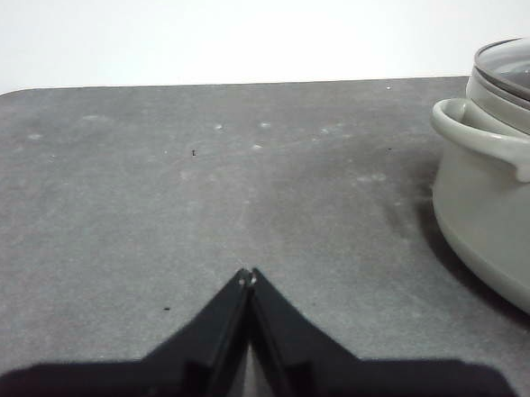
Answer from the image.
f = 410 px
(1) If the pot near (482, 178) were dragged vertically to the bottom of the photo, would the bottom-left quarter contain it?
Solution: No.
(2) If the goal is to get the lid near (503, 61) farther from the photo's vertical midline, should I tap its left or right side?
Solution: Left.
